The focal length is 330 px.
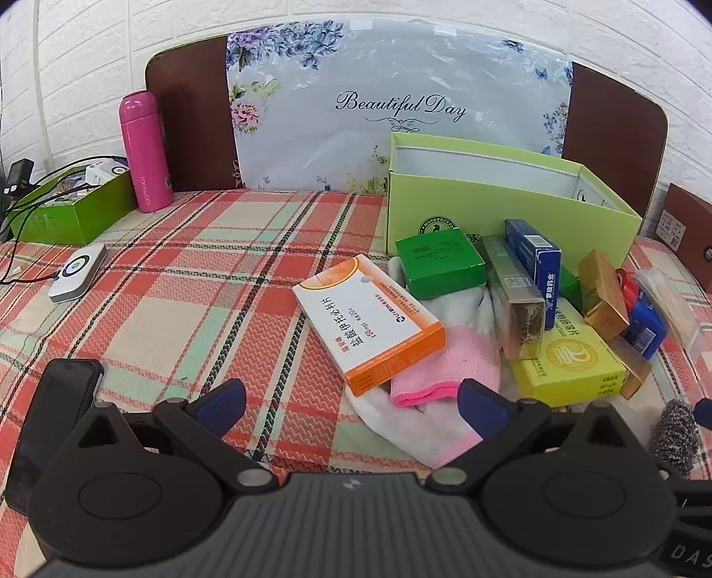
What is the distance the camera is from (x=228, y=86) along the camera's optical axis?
0.377 m

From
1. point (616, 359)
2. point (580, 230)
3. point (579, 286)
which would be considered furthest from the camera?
point (580, 230)

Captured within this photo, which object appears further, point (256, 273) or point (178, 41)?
point (178, 41)

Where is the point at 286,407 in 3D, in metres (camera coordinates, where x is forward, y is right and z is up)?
(0.201, -0.041, -0.068)

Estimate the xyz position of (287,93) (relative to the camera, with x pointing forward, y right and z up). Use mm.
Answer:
(383, -87, 284)

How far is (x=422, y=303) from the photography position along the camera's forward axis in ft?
0.810

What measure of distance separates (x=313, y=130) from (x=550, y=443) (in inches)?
17.88

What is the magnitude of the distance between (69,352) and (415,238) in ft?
1.093

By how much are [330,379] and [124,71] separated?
0.619 m

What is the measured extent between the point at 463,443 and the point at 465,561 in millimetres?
150

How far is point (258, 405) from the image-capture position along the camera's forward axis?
20.1 centimetres

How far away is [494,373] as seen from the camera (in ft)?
0.619

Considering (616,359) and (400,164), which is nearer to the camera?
(616,359)

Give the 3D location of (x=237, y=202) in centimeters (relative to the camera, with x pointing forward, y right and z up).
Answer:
(43.3, -16.0, 13.9)

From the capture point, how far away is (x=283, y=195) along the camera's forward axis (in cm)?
44.6

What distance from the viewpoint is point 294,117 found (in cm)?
40.6

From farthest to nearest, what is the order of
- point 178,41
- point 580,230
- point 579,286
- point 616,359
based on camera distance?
point 178,41, point 580,230, point 579,286, point 616,359

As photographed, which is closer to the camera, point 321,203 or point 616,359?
point 616,359

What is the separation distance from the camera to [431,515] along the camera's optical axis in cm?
4.9

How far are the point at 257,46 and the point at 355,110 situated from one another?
0.171 metres

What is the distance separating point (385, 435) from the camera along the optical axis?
18.1 cm

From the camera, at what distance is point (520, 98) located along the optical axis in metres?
0.340

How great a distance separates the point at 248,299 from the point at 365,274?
105mm
